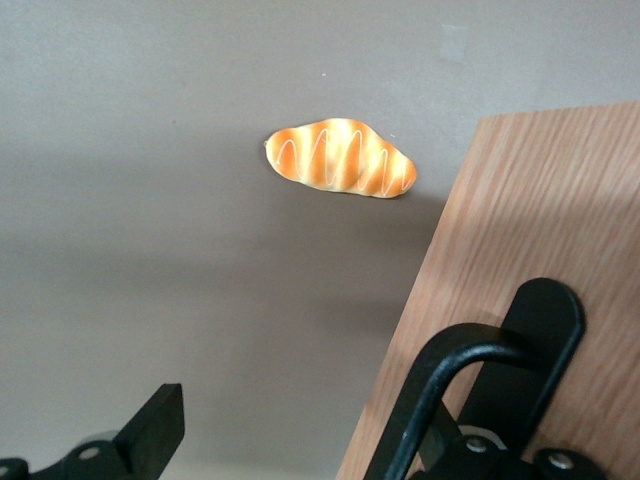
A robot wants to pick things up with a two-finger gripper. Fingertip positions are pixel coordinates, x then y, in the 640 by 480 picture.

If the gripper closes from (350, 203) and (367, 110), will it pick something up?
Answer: Yes

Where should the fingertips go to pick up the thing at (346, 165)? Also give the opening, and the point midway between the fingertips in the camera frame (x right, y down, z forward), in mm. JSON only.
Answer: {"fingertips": [[335, 201], [350, 107]], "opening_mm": 83, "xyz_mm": [18, -80, 348]}

